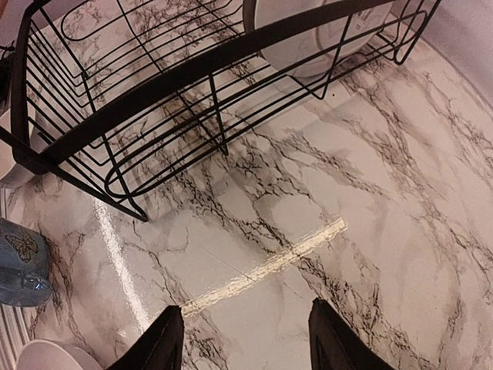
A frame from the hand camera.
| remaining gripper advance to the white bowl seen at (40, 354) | 1.5 cm |
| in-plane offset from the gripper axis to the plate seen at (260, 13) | 1.4 cm to the right / 12.8 cm up |
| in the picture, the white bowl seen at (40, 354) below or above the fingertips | below |
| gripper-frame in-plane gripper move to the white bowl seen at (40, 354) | 19.6 cm to the left / 13.6 cm down |
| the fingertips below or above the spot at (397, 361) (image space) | above |
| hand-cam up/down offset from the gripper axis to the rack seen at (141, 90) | 7.6 cm up |
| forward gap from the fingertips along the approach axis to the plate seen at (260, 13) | 16.3 cm |
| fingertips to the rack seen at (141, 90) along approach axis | 6.1 cm |
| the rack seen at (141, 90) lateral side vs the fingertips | left |
